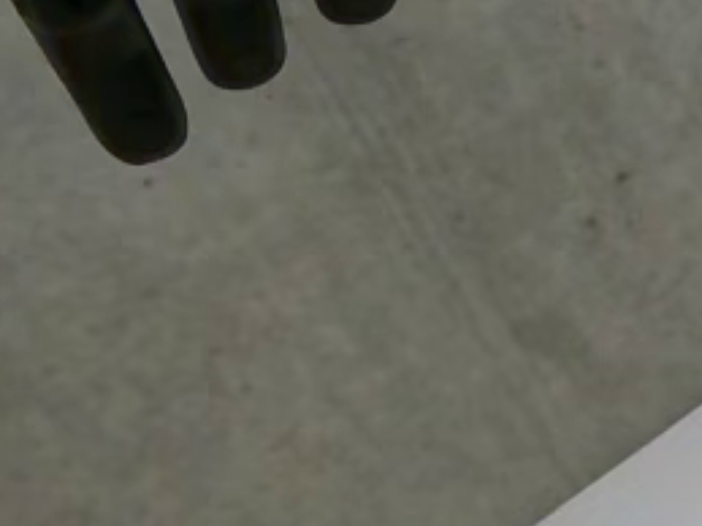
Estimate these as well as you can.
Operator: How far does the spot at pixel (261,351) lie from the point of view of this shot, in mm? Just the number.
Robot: 690
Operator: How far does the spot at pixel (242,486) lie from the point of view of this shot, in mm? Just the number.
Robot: 681
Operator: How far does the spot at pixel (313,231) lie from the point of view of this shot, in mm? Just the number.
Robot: 700
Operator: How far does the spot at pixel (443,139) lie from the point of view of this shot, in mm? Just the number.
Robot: 718
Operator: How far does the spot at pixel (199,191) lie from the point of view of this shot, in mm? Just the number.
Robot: 692
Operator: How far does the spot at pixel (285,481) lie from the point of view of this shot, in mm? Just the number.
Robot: 685
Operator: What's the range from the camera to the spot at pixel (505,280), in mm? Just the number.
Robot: 717
